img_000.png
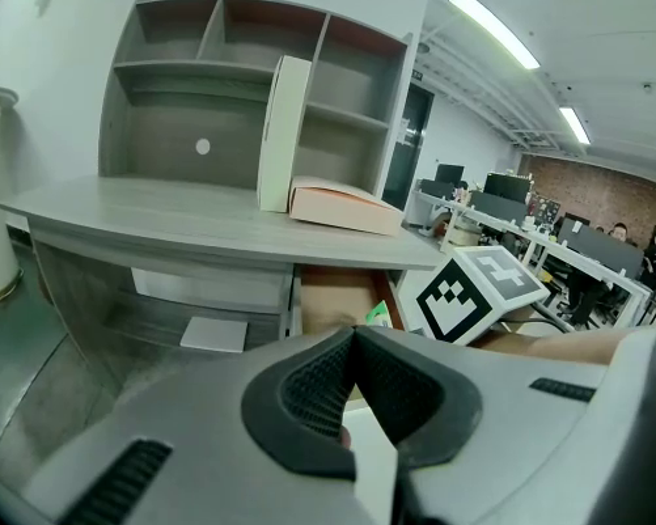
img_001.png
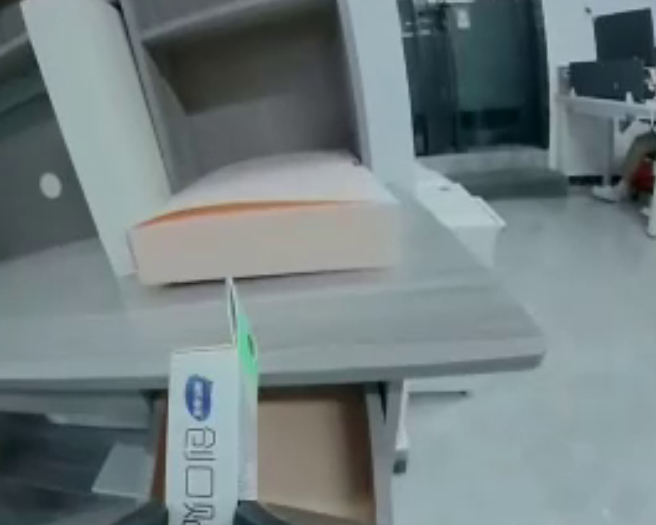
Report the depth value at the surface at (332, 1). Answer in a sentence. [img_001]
By my estimate, the surface at (332, 1) is 43.4 cm from the camera.
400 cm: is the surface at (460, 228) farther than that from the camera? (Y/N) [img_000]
N
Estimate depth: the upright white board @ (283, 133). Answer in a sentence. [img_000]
The distance from the camera to the upright white board @ (283, 133) comes out to 34.5 cm.
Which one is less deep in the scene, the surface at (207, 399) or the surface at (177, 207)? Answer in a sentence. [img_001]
Between the surface at (207, 399) and the surface at (177, 207), the lens is nearest to the surface at (207, 399).
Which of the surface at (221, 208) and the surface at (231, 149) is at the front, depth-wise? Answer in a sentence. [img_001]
Between the surface at (221, 208) and the surface at (231, 149), the lens is nearest to the surface at (221, 208).
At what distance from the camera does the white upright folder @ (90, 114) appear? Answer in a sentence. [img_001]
The depth of the white upright folder @ (90, 114) is 32.5 cm.
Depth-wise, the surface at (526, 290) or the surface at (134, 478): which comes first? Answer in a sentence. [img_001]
Looking at the surface at (526, 290) and the surface at (134, 478), what sits nearer the lens is the surface at (134, 478).
